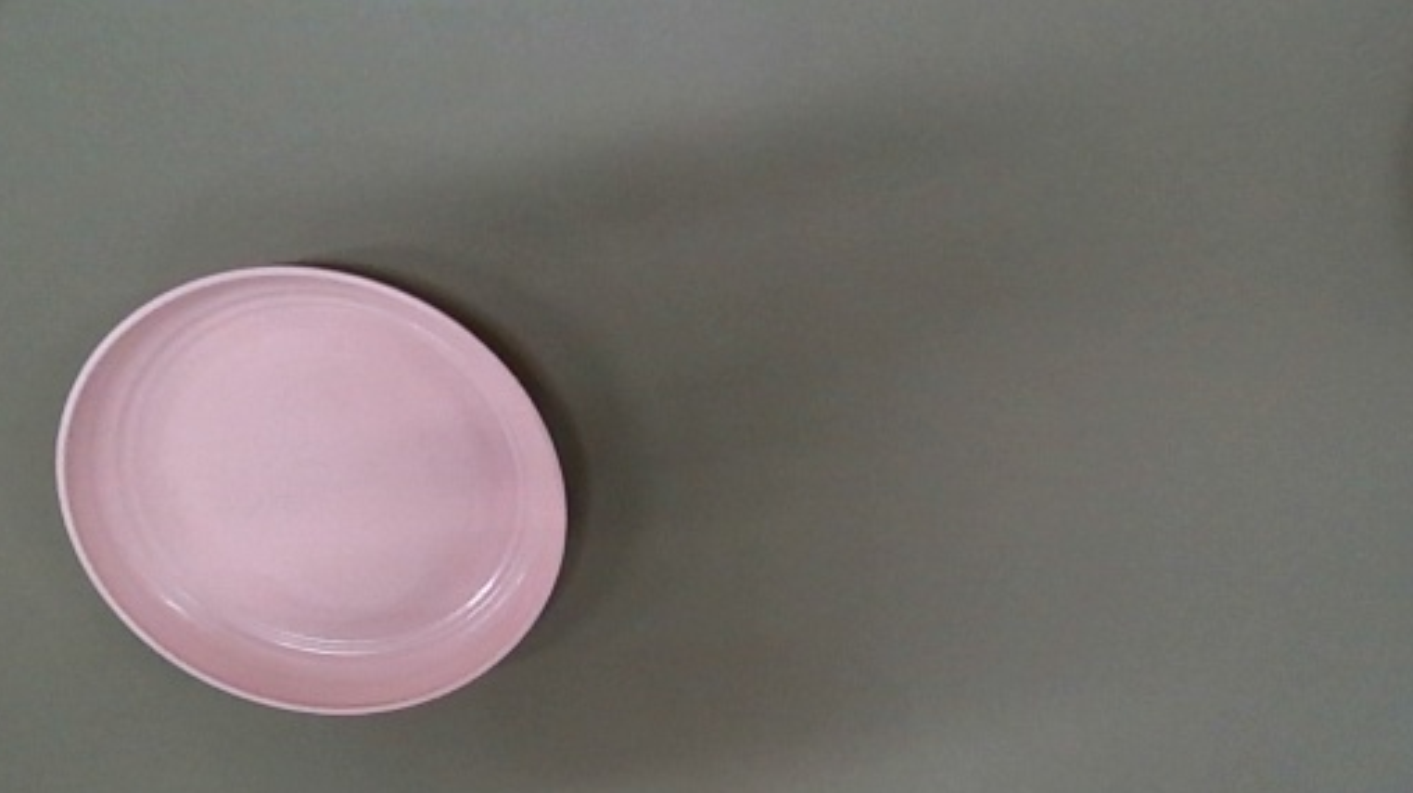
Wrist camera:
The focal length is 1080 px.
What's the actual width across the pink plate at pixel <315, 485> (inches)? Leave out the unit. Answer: 7.8
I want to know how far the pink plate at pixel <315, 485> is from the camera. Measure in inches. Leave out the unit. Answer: 17.6
